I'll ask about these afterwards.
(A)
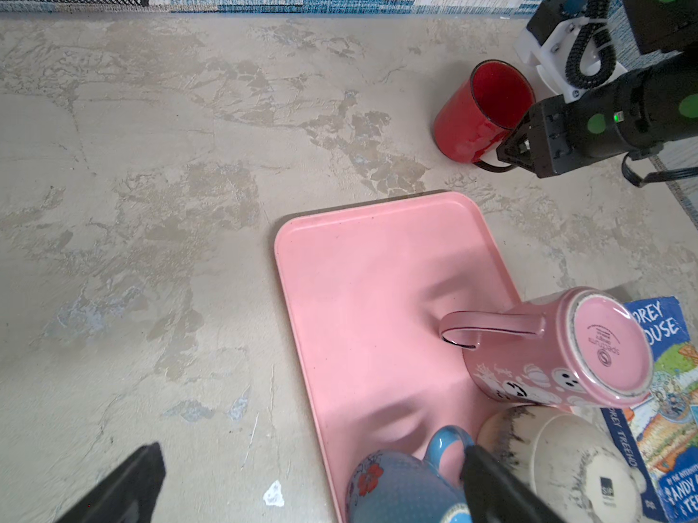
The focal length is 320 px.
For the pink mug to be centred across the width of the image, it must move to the left.
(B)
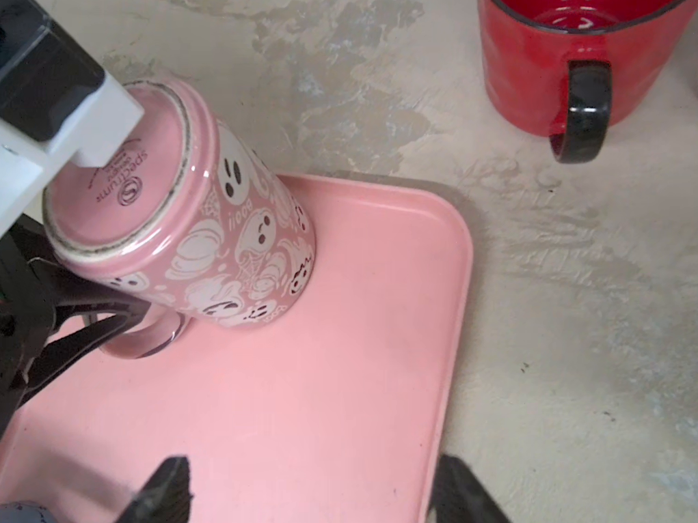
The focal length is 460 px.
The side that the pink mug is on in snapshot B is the left.
